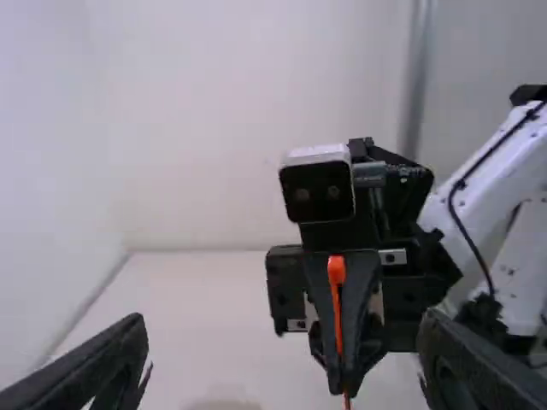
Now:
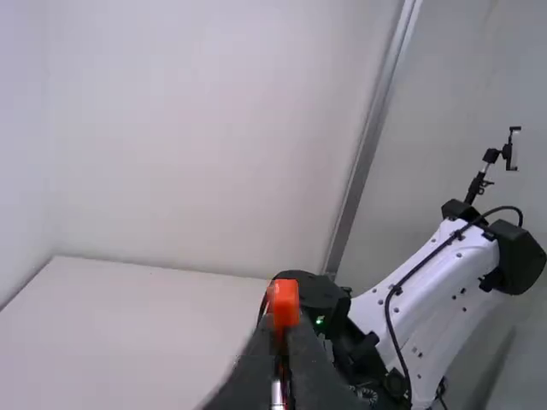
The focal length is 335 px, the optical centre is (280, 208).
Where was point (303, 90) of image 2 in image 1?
[335, 45]
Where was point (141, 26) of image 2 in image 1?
[169, 20]
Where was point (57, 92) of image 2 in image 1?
[108, 100]
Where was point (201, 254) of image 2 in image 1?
[262, 234]
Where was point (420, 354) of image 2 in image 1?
[510, 272]
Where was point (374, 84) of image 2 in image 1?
[411, 21]
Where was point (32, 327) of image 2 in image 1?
[120, 312]
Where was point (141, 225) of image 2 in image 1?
[201, 212]
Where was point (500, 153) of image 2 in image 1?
out of view
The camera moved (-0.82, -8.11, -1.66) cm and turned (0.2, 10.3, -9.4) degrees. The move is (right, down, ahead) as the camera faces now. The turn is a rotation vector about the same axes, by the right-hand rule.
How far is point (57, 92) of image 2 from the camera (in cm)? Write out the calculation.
Match in image 1: (108, 100)
Lens distortion: small
With the camera's turn undone = (108, 100) rotated by (-0.2, -10.3, 9.4) degrees = (47, 54)
Parallax in y = 54 - 92 = -38 px
Pixels from centre = 54 - 208 = -154 px
Depth = (focal length · move down - pixels from centre · move ahead) / parallax = (335 · (-8.11) - (-154) · (-1.66)) / (-38) = (-2716.85 - 255.64) / (-38) = -2972.49 / (-38) = 78.2 cm
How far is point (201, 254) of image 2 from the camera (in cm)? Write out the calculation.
Match in image 1: (262, 234)
Lens distortion: small
With the camera's turn undone = (262, 234) rotated by (-0.2, -10.3, 9.4) degrees = (196, 227)
Parallax in y = 227 - 254 = -27 px
Pixels from centre = 227 - 208 = 19 px
Depth = (focal length · move down - pixels from centre · move ahead) / parallax = (335 · (-8.11) - 19 · (-1.66)) / (-27) = (-2716.85 - (-31.54)) / (-27) = -2685.31 / (-27) = 99.5 cm
